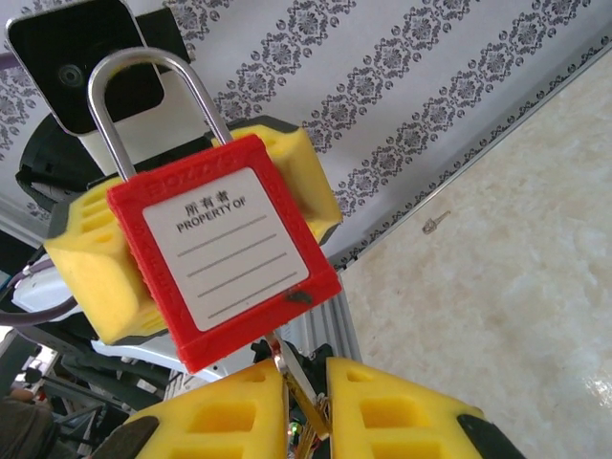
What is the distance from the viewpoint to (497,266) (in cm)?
47.9

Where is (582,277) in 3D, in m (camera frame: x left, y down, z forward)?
(-0.292, 0.047, 0.393)

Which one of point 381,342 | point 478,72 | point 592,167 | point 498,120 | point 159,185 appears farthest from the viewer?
point 498,120

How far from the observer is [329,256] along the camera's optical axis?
80.8 centimetres

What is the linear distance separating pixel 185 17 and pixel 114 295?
584 millimetres

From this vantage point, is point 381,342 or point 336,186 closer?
point 381,342

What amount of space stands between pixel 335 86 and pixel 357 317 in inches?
15.16

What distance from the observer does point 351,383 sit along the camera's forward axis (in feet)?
0.246

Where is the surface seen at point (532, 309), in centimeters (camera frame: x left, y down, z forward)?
(-25.1, 8.4, 41.4)

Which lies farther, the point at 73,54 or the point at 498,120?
the point at 498,120

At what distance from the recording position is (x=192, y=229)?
0.083m

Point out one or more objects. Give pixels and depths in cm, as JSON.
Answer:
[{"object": "key", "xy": [284, 375], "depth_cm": 8.1}]

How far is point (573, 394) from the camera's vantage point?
34.1cm

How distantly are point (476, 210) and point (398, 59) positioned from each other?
275 mm

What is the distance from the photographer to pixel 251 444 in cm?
5.8

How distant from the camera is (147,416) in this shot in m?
0.063

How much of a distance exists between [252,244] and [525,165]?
569mm

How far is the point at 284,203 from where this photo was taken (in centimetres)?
9.1
